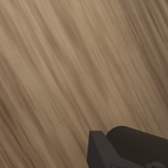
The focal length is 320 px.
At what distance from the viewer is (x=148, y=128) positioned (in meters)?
0.29

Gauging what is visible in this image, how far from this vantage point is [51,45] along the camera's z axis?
252mm

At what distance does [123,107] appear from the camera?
0.28 m

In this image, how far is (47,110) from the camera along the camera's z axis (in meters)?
0.25

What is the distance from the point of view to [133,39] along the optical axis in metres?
0.28

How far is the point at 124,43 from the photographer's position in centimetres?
27.7
